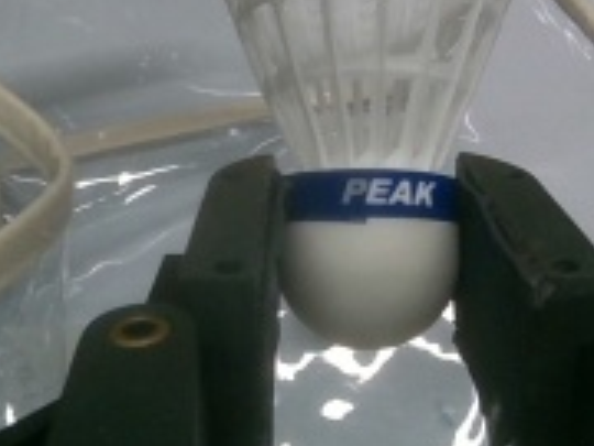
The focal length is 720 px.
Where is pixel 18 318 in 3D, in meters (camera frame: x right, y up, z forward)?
(-0.111, -0.038, 0.286)

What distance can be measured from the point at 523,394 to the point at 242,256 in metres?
0.034

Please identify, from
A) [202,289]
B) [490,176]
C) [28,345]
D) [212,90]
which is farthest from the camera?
[212,90]

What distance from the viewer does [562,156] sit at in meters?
0.358

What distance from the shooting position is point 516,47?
0.381 meters

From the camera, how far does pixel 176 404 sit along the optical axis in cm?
6.2

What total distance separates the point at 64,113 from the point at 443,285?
26.7 centimetres

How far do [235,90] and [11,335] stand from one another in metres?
0.147

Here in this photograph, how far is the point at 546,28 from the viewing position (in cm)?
39.0

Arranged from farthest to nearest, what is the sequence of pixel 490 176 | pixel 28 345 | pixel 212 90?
pixel 212 90
pixel 28 345
pixel 490 176

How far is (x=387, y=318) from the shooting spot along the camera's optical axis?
9.2cm

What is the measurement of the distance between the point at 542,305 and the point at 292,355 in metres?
0.231

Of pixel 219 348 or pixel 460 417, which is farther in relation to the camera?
pixel 460 417

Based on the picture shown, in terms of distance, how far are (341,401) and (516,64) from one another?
0.663 ft

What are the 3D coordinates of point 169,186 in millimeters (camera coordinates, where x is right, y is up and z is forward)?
(-57, 17, 319)

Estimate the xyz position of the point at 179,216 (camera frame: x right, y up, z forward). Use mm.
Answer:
(-51, 3, 315)

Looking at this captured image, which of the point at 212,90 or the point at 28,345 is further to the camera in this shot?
the point at 212,90

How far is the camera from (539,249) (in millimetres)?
81

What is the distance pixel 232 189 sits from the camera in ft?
0.310

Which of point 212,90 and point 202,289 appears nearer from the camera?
point 202,289

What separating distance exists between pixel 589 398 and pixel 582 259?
0.015 meters

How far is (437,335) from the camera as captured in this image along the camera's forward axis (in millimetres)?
312

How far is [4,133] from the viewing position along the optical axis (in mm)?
162
